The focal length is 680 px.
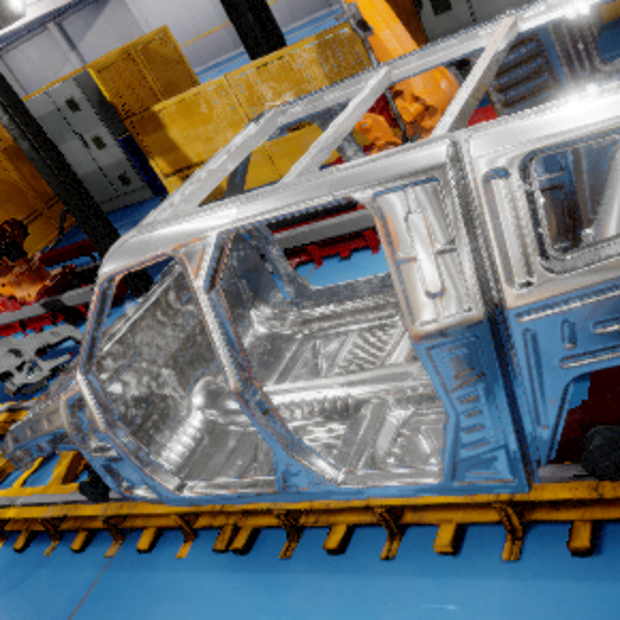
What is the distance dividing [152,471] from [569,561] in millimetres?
2087

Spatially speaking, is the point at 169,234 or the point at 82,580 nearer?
the point at 169,234

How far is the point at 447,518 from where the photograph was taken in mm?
3189

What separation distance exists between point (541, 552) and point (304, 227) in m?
4.41

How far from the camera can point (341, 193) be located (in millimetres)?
2274

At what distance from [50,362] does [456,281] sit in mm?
1996

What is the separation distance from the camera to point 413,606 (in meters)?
2.96

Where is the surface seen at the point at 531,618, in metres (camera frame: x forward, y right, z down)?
(2.61, 0.92, 1.28)

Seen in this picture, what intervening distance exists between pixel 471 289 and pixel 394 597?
1.71 metres

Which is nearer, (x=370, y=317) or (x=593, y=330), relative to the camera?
(x=593, y=330)

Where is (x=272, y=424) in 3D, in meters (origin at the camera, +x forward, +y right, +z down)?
(2.92, -0.14, 0.50)

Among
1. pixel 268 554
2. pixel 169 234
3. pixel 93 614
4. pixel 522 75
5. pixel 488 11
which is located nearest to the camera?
pixel 169 234

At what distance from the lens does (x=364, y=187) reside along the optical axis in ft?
7.28

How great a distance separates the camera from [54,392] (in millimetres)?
4522

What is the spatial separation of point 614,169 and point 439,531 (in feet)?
6.41

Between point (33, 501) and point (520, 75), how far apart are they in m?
4.24

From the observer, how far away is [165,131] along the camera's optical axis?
10.5 metres

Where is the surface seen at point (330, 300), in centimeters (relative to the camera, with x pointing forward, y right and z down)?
(478, 17, -4)

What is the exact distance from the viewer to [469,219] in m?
2.10

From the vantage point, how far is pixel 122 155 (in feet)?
42.3

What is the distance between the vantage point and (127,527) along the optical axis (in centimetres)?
453

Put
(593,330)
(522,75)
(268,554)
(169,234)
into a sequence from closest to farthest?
(593,330)
(169,234)
(522,75)
(268,554)

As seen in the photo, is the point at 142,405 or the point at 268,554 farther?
the point at 142,405
